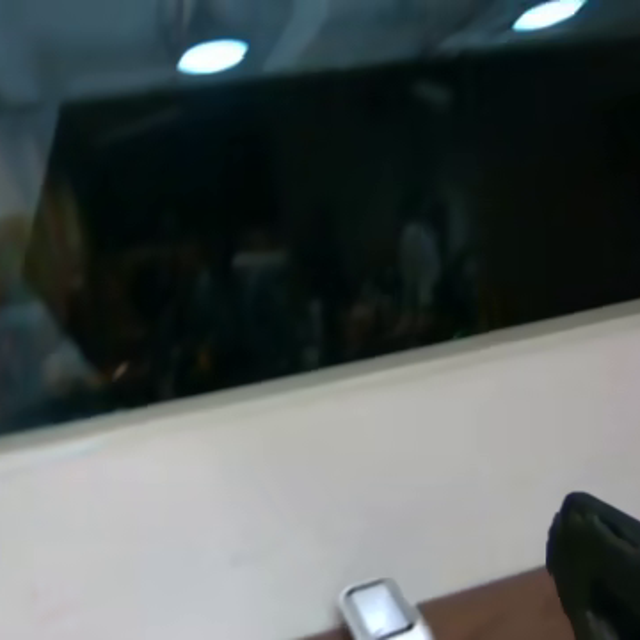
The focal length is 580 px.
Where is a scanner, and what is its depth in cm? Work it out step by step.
Location: (377, 610)
Edge pixels: (340, 608), (416, 608)
Size in the image = 416 − 340 = 76 px
True size ≈ 10.1 cm
Distance = focal length × true size / size in the image = 580 × 10.1 / 76 = 77.1 cm
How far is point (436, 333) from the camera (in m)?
0.888
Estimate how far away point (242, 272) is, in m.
0.820
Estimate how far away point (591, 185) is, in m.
0.921
